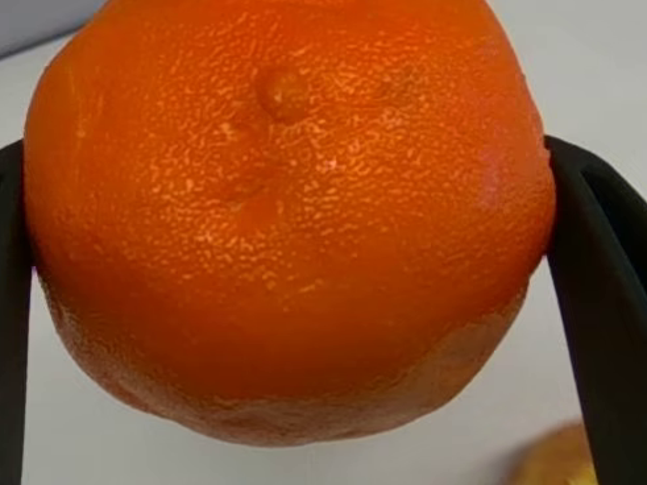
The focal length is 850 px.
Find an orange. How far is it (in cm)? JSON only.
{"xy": [293, 183], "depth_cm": 8.6}
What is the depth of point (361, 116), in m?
0.087
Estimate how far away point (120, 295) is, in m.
0.092
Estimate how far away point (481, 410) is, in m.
0.268
